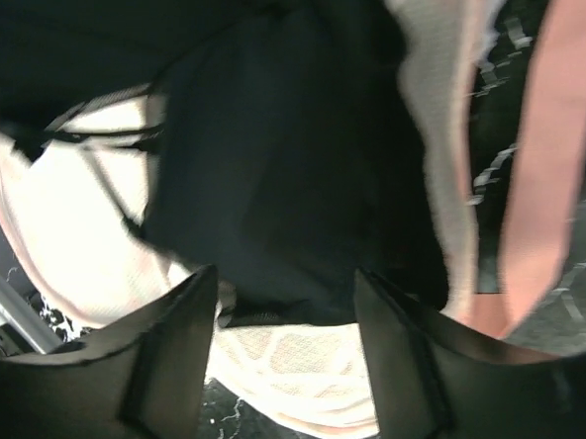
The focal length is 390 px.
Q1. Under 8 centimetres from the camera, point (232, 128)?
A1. No.

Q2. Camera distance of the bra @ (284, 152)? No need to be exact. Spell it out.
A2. Sixteen centimetres.

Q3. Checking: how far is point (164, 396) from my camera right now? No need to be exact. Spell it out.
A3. Nine centimetres.

